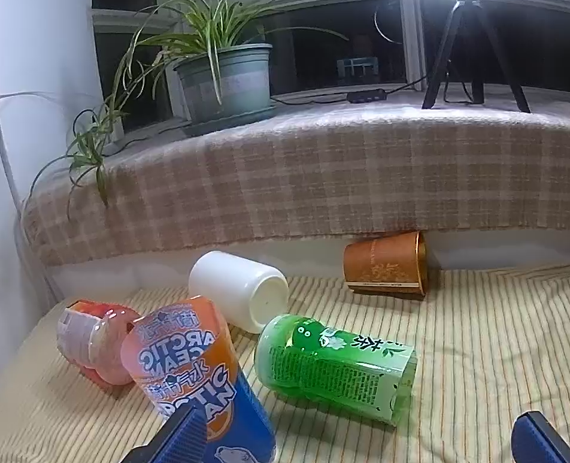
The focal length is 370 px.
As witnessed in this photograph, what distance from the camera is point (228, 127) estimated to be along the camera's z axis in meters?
0.49

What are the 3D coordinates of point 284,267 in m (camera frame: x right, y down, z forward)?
(0.000, 0.045, 0.464)

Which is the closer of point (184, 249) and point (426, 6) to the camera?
point (184, 249)

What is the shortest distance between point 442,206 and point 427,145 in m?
0.07

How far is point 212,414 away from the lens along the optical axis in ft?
0.61

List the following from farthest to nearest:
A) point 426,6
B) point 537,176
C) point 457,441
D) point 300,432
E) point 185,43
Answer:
point 426,6 > point 185,43 > point 537,176 > point 300,432 > point 457,441

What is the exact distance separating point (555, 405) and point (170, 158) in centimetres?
47.8

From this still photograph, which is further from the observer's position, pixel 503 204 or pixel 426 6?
pixel 426 6

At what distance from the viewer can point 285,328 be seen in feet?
0.90

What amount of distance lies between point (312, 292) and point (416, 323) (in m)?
0.13

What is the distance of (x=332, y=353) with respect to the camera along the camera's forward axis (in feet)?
0.81

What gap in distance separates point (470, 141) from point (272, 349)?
283 millimetres

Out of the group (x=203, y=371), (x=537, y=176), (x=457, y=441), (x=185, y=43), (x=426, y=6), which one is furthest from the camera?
(x=426, y=6)

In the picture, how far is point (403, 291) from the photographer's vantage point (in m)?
0.38

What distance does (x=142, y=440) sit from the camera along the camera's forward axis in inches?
10.67

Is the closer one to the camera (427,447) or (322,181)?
(427,447)

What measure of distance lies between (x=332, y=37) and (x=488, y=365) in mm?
1078

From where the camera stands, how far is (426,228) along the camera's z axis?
15.45 inches

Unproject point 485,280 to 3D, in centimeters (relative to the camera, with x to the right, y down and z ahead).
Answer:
(22.9, 5.0, 37.4)

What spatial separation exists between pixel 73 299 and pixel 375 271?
1.713 ft

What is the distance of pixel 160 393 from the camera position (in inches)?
6.82

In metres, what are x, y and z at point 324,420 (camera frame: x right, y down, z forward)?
(0.027, 0.146, 0.258)

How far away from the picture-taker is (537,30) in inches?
32.64
